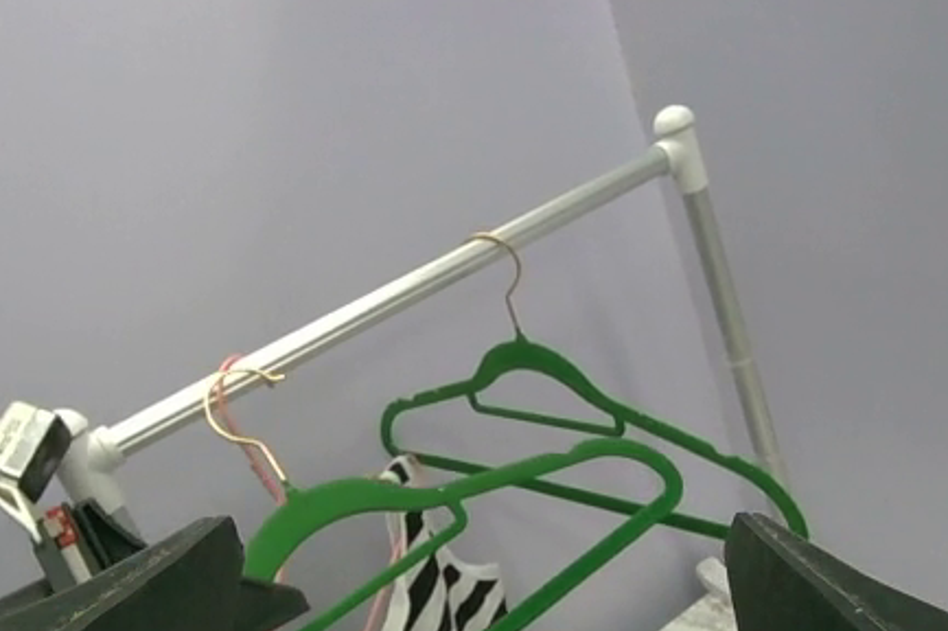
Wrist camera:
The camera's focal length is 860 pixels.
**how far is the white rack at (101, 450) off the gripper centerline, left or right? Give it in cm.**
22.4cm to the left

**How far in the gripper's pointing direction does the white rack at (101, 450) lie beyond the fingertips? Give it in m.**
approximately 0.219m

